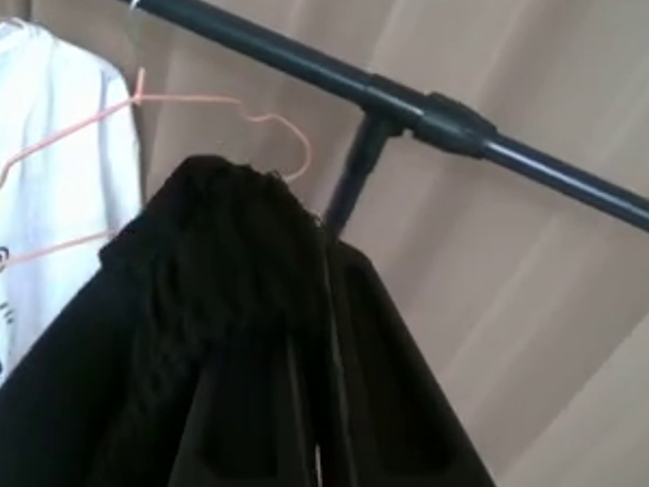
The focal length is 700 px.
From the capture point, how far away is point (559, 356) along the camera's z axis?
86.9 cm

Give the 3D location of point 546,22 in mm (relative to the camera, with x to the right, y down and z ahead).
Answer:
(206, -206, 701)

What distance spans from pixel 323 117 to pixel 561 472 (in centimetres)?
58.4

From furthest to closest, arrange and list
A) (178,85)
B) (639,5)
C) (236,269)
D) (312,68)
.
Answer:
(178,85), (639,5), (312,68), (236,269)

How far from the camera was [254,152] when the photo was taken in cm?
81.8

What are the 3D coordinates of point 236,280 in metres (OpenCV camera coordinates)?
(-0.013, 0.006, 0.105)

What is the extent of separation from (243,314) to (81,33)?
29.48 inches

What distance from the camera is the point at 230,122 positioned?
2.645ft

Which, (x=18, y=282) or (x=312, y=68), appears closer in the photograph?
(x=312, y=68)

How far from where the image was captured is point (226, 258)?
109 mm

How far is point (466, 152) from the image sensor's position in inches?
18.64

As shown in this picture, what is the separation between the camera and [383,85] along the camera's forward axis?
471 mm

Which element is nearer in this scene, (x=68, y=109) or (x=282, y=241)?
(x=282, y=241)

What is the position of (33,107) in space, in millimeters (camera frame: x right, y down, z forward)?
(-281, -132, 662)

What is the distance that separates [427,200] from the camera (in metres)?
0.825

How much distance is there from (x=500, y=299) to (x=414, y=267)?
0.350ft

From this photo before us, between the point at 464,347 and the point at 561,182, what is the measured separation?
0.452 meters

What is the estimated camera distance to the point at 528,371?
89.7 cm

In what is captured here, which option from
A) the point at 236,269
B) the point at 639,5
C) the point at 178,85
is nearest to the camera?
the point at 236,269

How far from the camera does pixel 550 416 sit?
91.7cm

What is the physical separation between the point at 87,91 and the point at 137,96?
3.06 inches

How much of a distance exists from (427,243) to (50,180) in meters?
0.433
